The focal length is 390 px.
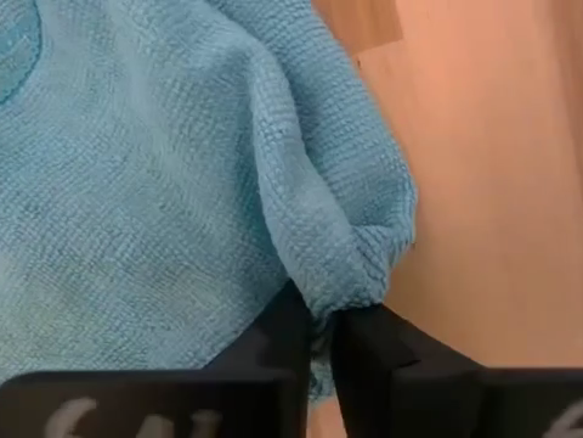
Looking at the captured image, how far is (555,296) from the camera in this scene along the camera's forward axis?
0.09 m

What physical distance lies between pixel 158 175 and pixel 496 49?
88 millimetres

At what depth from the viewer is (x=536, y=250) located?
0.296 feet

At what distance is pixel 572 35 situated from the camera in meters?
0.09

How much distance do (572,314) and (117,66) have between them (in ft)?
0.42

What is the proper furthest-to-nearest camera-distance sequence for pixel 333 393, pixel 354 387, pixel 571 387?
pixel 333 393
pixel 354 387
pixel 571 387

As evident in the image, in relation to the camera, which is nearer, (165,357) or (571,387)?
(571,387)

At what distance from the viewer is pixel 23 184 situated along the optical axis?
107mm

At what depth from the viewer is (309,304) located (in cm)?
8.3

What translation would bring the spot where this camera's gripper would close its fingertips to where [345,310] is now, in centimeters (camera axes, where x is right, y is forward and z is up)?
(0.5, -2.8, 0.1)

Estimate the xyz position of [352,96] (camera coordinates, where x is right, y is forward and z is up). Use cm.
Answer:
(1.5, 9.5, 2.9)

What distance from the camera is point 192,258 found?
0.341 feet

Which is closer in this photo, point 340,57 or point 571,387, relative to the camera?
point 571,387

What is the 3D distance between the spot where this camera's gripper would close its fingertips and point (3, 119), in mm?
102

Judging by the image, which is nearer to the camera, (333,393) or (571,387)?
(571,387)

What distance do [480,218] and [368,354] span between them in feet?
0.15

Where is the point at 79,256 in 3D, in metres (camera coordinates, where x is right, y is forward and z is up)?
(-0.058, 0.105, -0.010)

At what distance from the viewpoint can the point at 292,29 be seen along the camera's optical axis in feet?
0.32

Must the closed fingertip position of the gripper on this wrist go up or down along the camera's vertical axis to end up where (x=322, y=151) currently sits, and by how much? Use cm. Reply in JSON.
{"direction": "up", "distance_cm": 3.7}

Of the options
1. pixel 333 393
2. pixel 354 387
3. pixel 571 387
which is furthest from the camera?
pixel 333 393

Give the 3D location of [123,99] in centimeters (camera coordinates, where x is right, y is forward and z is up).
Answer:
(-4.6, 10.6, 3.3)

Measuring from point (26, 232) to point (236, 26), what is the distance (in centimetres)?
8.0

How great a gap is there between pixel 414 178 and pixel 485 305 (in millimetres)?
34

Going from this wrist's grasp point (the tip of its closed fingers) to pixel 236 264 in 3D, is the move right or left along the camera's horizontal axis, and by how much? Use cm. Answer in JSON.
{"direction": "left", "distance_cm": 2.1}

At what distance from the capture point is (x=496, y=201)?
0.300 feet

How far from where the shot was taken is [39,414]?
35 mm

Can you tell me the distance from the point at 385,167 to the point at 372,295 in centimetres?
3.0
